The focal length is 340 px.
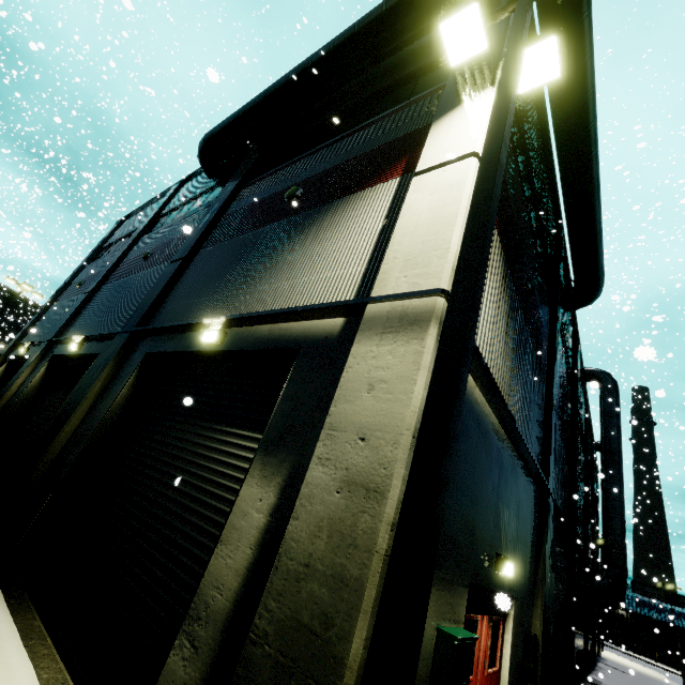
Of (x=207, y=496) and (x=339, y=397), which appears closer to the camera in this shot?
(x=339, y=397)

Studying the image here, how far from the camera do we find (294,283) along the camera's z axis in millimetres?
5891

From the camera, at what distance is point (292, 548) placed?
9.62 feet

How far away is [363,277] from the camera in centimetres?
490

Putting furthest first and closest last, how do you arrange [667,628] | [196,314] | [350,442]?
1. [667,628]
2. [196,314]
3. [350,442]

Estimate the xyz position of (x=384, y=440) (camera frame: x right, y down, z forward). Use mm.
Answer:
(374, 866, 3029)

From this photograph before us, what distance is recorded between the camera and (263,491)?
3723 mm

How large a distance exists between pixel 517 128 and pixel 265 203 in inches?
264

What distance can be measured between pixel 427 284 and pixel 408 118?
17.2 feet

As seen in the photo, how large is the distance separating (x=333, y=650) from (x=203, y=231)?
10.3 metres

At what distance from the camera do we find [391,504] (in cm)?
271

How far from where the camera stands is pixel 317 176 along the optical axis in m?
8.15

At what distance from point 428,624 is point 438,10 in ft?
38.5

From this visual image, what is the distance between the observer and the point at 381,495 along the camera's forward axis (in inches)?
109

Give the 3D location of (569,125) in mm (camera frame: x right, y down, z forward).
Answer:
(6054, -5769, 9117)

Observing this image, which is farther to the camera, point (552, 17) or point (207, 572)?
point (552, 17)

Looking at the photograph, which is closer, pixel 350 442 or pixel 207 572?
pixel 350 442

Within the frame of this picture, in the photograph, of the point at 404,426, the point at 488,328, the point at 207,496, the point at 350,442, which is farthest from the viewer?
the point at 488,328

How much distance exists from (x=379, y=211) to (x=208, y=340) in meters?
3.76

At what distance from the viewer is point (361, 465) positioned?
3.02 metres

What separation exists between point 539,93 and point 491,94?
6572 millimetres

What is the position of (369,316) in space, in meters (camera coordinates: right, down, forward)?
(0.32, -0.31, 4.05)

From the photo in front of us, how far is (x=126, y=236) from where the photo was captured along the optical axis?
1950 cm
